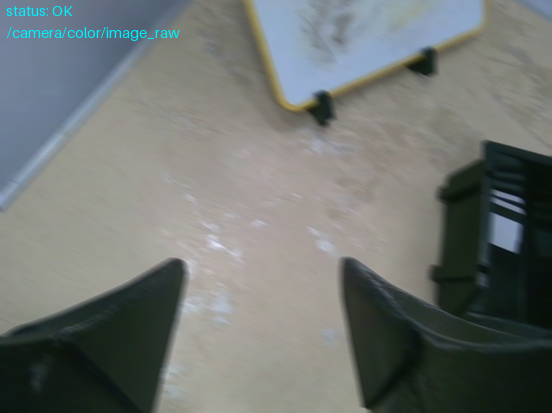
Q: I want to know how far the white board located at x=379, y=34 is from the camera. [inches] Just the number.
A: 14.3
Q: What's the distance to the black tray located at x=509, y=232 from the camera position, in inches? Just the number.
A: 14.7
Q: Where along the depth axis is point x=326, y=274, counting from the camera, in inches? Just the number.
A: 13.6
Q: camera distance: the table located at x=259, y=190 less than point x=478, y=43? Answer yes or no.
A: yes
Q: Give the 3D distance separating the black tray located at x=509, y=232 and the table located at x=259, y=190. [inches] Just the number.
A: 11.2
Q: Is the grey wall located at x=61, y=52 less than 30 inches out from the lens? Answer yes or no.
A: yes
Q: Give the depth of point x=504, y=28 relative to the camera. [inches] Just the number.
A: 17.6
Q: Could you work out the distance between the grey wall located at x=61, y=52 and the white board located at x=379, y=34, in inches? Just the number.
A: 13.0
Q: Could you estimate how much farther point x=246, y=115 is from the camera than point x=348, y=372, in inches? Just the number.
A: 1.9
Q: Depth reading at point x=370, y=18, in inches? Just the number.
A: 13.9
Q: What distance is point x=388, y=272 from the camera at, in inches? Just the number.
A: 13.9
